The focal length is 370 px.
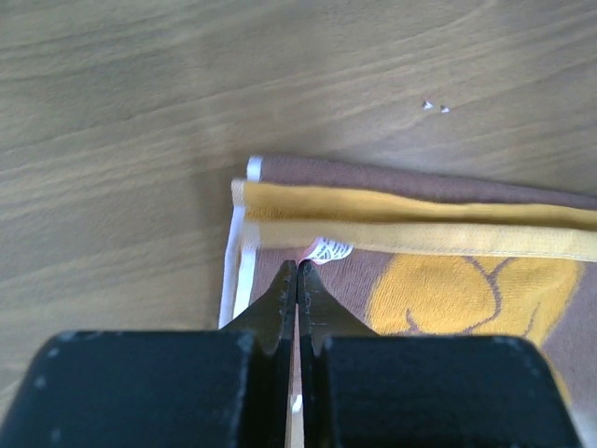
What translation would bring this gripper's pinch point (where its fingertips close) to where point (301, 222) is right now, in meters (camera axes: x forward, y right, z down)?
(0.053, 0.002, -0.017)

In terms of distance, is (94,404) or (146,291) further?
(146,291)

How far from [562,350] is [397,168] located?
0.161m

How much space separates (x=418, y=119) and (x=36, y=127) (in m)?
0.210

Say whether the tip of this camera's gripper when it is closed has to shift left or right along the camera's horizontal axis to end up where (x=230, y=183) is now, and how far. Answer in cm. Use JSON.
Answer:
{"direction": "left", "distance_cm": 3.8}

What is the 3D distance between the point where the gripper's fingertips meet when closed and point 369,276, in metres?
0.080

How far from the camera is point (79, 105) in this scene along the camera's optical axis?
196 millimetres

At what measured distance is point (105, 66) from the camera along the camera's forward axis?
0.634 ft

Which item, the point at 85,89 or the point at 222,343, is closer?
the point at 222,343

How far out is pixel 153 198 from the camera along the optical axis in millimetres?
206

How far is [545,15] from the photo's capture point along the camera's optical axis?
0.202 metres

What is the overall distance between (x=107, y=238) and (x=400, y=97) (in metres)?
0.184

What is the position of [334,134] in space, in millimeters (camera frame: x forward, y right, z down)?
(207, 19, -48)

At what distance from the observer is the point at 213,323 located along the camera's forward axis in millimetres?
221

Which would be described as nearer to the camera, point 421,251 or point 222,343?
point 222,343

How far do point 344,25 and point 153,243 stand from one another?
0.161 m

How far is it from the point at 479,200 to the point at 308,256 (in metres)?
0.108

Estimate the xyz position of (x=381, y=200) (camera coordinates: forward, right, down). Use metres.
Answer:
(0.207, 0.046, -0.012)

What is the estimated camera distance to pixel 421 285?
21.7 centimetres

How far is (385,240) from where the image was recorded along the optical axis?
0.209 meters

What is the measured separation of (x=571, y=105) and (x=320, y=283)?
7.82 inches

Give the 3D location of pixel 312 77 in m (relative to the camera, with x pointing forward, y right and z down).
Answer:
(0.201, 0.007, -0.079)

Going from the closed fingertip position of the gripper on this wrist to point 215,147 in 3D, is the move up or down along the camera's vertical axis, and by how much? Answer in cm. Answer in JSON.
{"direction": "up", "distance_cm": 5.9}

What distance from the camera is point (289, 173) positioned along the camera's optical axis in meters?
0.207

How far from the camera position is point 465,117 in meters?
0.209
